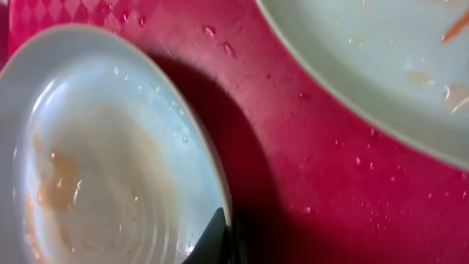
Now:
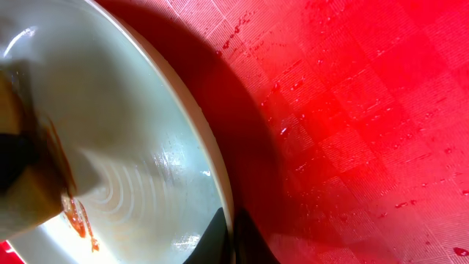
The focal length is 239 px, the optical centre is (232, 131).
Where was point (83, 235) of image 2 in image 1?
out of view
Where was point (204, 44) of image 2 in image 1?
moved
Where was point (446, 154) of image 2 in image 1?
out of view
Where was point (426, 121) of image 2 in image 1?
out of view
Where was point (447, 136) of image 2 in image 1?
out of view
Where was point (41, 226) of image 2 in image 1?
out of view
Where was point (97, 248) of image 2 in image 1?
out of view
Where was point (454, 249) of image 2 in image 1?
out of view
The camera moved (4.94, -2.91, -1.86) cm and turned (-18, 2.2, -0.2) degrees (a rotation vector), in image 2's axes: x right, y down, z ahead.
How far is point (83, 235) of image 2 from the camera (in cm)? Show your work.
In image 1: out of view, so can't triangulate
Estimated depth: about 14.0 cm
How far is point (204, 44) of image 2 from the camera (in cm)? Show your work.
In image 1: it moved, so can't triangulate
Estimated depth: about 8.2 cm
